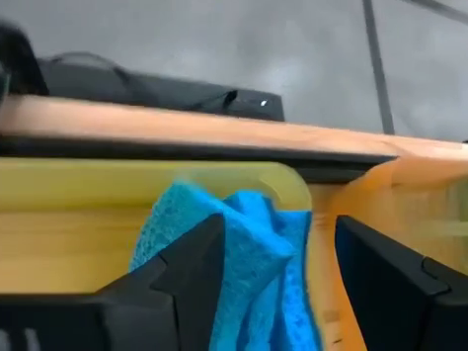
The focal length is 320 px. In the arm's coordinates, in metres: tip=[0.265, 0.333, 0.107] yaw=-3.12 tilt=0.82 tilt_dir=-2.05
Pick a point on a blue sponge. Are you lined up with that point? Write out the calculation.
Blue sponge: at (236, 256)
Spot straight below the gripper: (283, 232)
Offset right in the picture: about -0.014 m
Offset up in the picture: about -0.008 m
Picture right, in the arm's axes = (cos(yaw), sin(yaw)) = (cos(-3.12), sin(-3.12)) = (-1.000, -0.022)
Picture up, in the arm's axes = (-sin(yaw), cos(yaw)) = (0.022, -1.000)
Move = offset right * picture right + offset up * picture up = -0.014 * (-1.000, -0.022) + (-0.008) * (0.022, -1.000) = (0.014, 0.008) m
New position = tip + move = (0.265, 0.333) + (0.014, 0.008) = (0.279, 0.341) m
Length of the move = sqrt(0.014^2 + 0.008^2) = 0.016 m
Lined up (within 0.02 m)? 0.016 < 0.02, so yes
